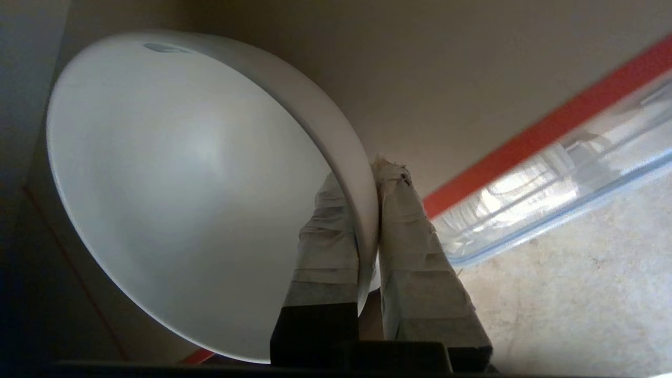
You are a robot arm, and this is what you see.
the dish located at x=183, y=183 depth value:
17 centimeters
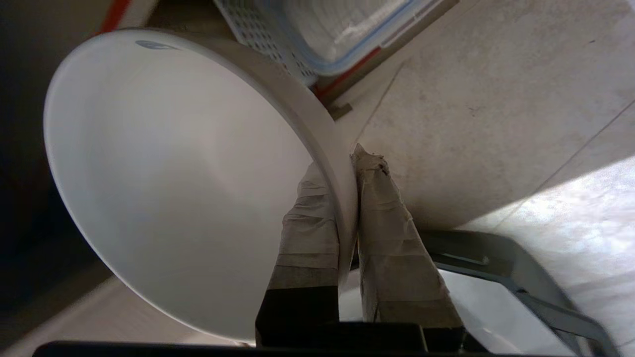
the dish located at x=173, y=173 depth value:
13 centimeters
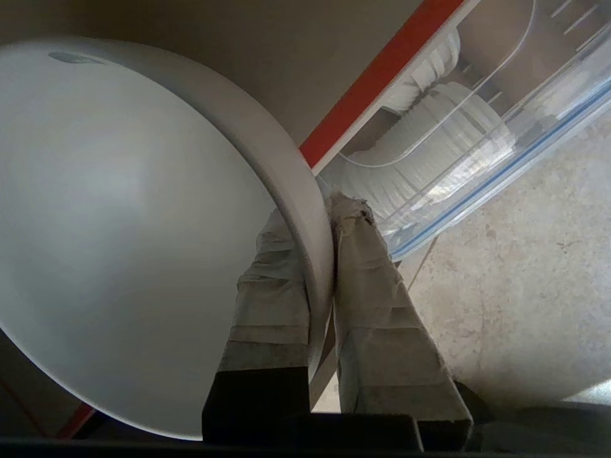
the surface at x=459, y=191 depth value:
32 centimeters
